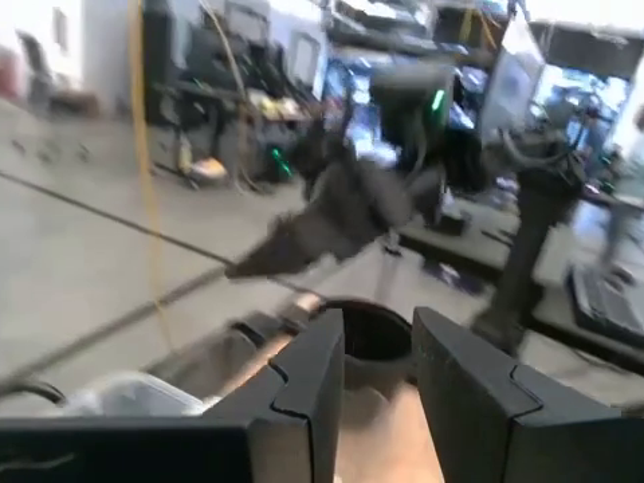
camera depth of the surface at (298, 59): 5.34 metres.
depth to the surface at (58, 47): 5.26 metres.
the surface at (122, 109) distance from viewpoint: 5.82 metres.
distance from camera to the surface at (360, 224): 0.31 metres.
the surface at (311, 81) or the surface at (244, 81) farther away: The surface at (311, 81).
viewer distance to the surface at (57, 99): 5.38 metres.
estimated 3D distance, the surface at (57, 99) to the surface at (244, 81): 2.48 metres.
